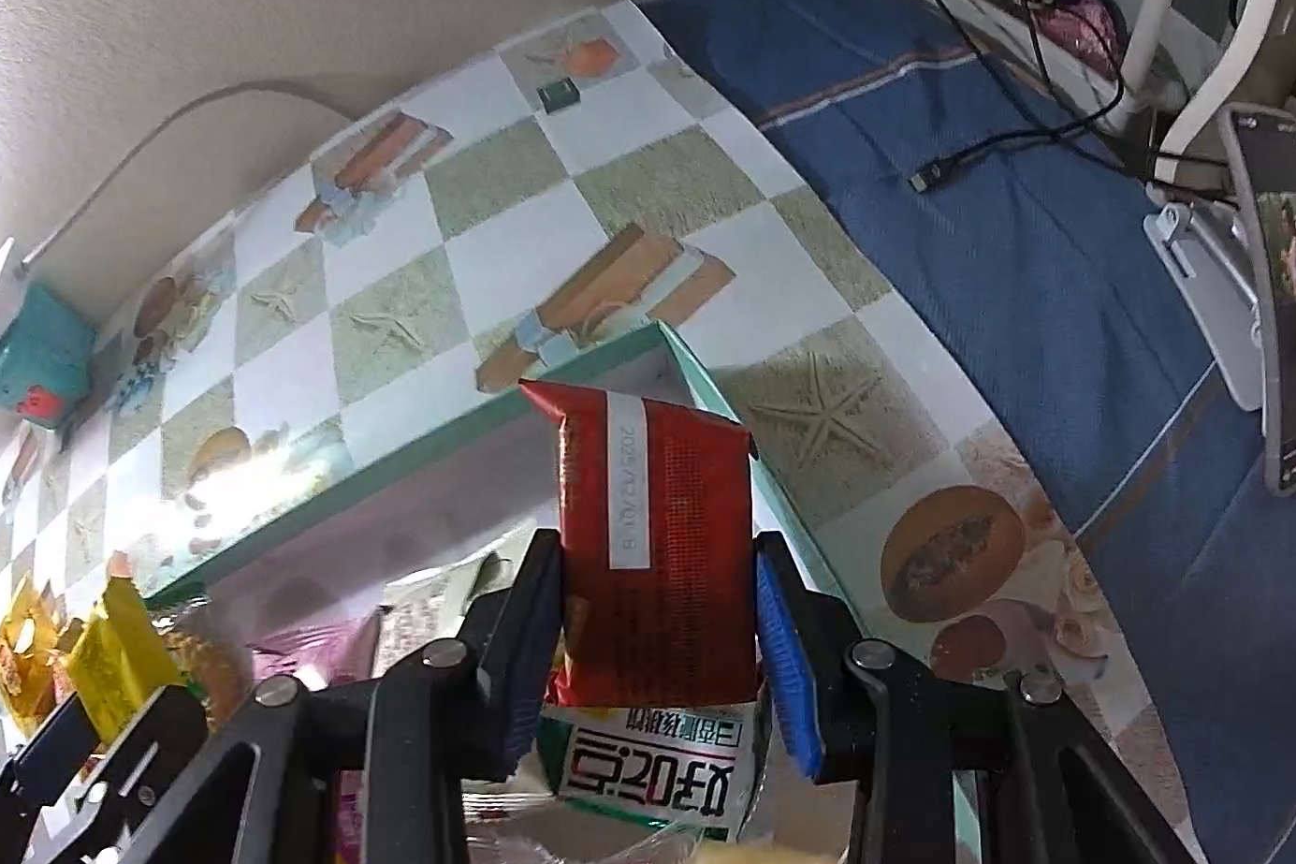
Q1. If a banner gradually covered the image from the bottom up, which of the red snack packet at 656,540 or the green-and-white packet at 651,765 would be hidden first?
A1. the green-and-white packet

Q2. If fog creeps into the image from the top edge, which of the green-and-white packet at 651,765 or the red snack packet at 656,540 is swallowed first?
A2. the red snack packet

